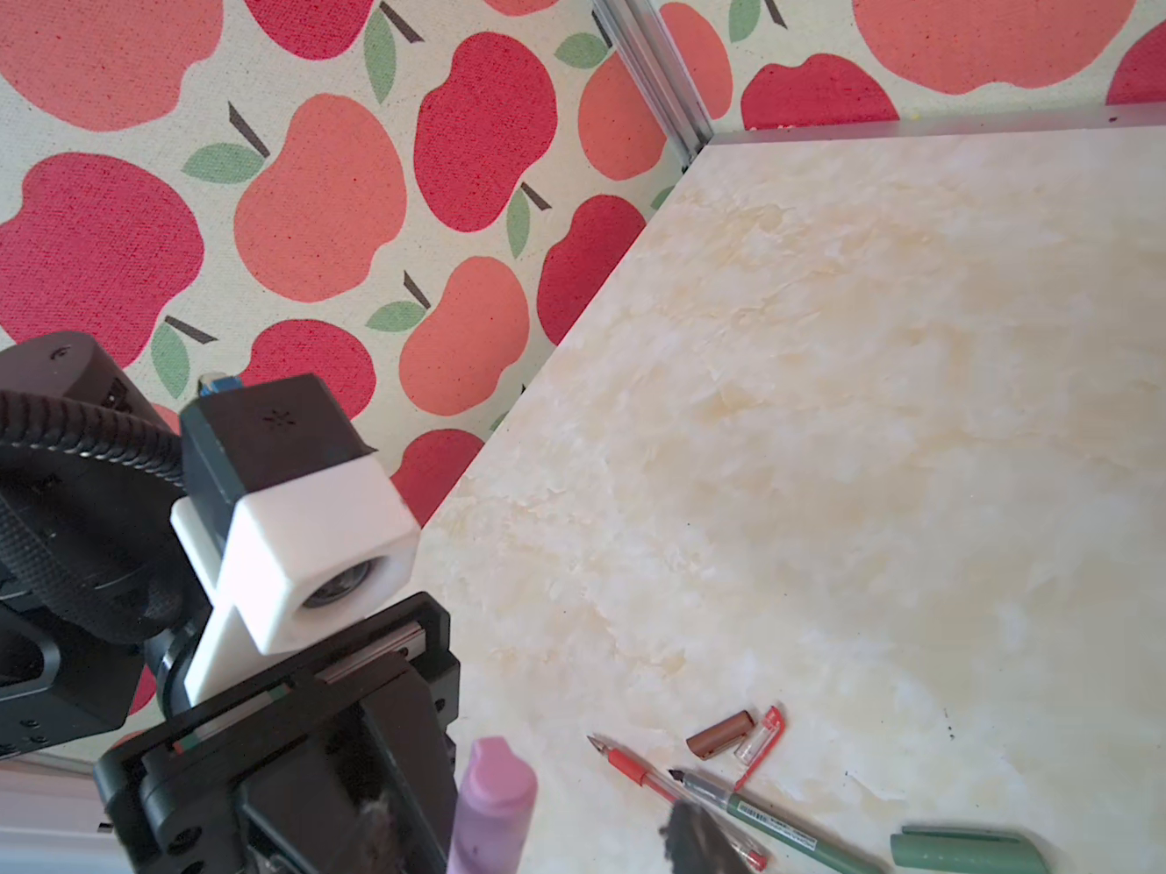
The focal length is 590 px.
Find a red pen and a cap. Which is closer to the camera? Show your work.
Red pen: at (637, 771), depth ≈ 38.6 cm
Cap: at (487, 856), depth ≈ 9.9 cm
Compare the depths: 9.9 < 38.6
Closer to the camera: cap
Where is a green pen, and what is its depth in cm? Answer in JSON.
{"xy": [803, 841], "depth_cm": 30.7}
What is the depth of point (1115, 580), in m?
0.280
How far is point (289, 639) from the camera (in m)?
0.121
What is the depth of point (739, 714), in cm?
35.9
